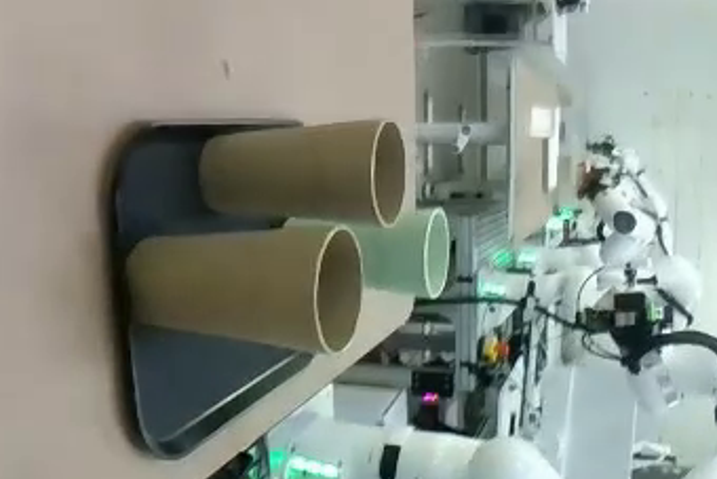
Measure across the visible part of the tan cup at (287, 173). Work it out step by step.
Physical size: about 16.9 cm
Opposite edges: (201, 173), (405, 173)
Apparent size = 405 - 201 = 204 px
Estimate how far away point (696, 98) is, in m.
5.188
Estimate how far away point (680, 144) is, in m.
5.323
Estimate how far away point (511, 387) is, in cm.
277.3
